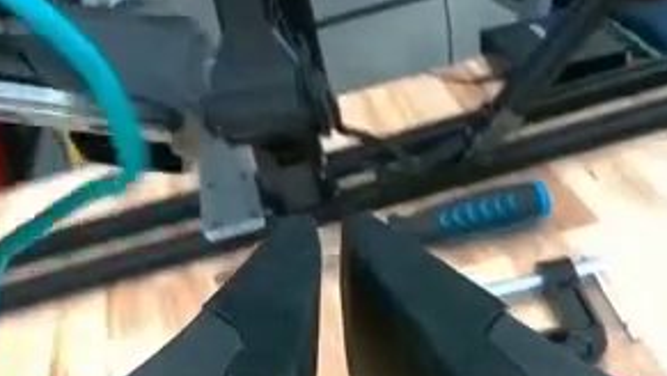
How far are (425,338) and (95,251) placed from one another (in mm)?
604

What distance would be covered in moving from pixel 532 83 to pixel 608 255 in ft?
0.46

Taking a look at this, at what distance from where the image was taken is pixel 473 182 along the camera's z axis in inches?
24.55

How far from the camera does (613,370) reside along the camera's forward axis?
480 mm

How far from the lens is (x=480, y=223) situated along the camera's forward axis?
0.57 metres

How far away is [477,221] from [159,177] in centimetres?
30.8

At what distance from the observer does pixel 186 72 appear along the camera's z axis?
13.6cm

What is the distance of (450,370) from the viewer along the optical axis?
0.214 feet

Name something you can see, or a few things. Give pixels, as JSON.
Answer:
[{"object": "cord", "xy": [113, 97]}]

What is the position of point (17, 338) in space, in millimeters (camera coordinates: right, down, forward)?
(-254, 120, 578)

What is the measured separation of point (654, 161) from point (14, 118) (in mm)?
567

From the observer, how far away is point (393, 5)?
2585 mm

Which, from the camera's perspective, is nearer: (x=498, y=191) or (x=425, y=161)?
(x=498, y=191)

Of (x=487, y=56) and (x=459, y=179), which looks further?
(x=487, y=56)

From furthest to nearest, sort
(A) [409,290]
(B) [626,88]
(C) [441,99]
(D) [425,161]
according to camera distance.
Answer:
(C) [441,99] → (B) [626,88] → (D) [425,161] → (A) [409,290]

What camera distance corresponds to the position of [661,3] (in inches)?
46.55

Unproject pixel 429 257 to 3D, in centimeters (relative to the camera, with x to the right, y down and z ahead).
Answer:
(1.1, 0.8, 9.1)

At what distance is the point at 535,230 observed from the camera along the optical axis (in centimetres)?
58.1
